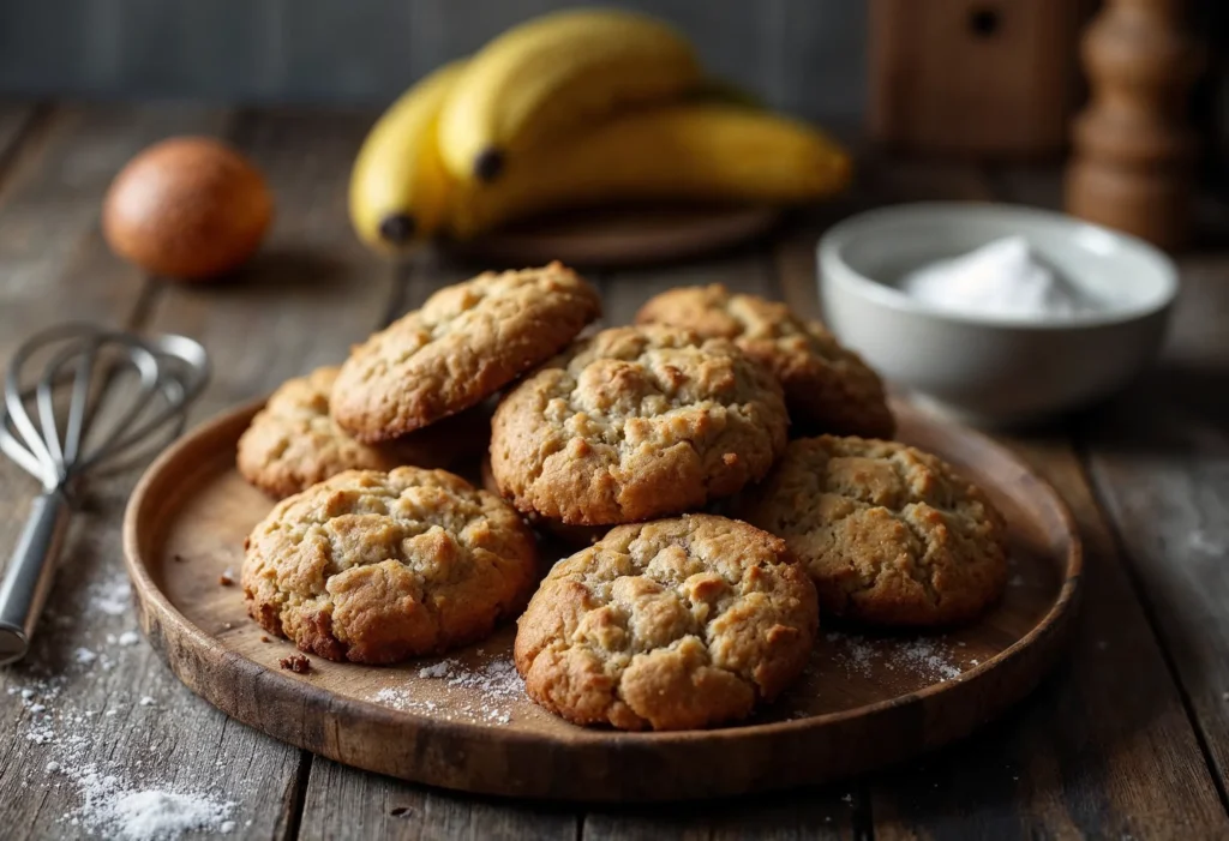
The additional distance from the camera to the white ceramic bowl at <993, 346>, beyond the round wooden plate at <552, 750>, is 16.6 cm.
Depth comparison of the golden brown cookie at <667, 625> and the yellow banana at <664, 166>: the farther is the yellow banana.
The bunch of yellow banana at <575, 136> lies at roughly 89.1 cm from the camera.
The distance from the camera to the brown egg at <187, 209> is 82.2 cm.
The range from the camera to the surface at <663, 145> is 89.4 cm.
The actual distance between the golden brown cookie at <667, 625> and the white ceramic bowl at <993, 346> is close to 20.3 cm.
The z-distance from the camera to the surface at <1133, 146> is 85.2 cm.
